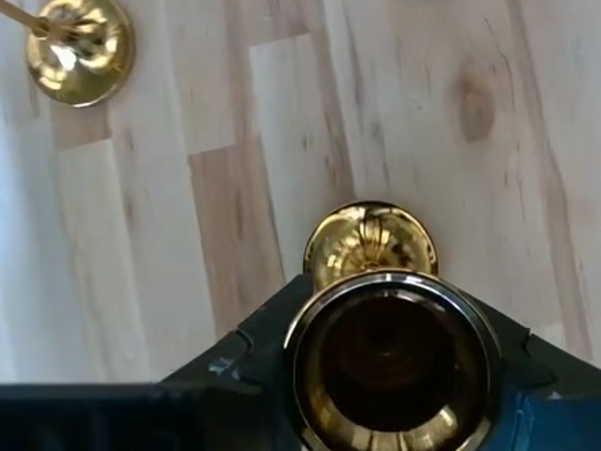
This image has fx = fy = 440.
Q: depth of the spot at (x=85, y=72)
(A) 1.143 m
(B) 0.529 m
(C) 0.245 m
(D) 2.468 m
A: C
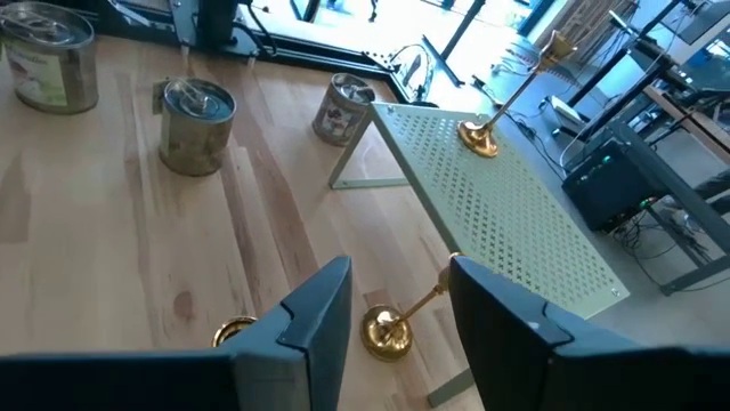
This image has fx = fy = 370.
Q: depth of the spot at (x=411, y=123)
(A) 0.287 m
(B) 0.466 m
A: B
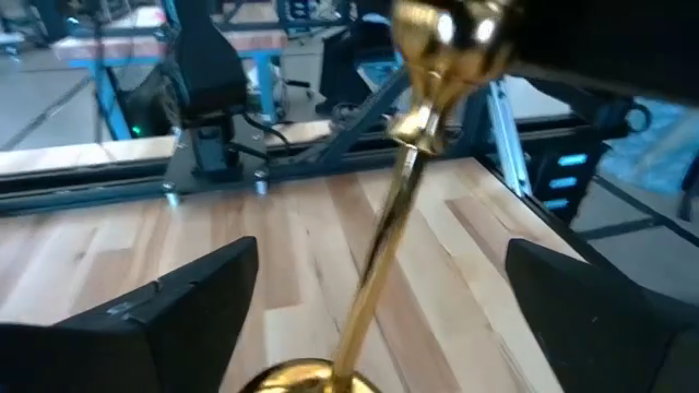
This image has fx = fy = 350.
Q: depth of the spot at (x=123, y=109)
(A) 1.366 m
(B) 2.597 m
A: A
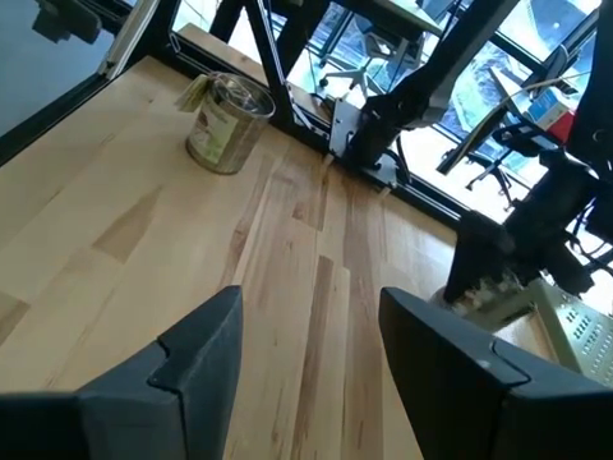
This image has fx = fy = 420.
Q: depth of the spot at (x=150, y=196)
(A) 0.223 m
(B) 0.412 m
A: B
